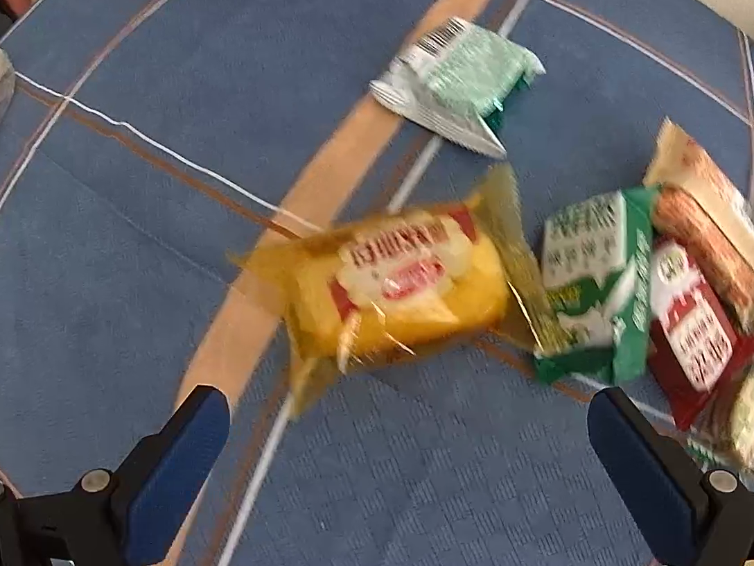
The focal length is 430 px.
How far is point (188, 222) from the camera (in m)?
0.18
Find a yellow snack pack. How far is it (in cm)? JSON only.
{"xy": [386, 288], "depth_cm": 12.9}
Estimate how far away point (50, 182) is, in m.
0.18
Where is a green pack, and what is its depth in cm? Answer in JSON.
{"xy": [598, 241], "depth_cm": 15.1}
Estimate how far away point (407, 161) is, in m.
0.19
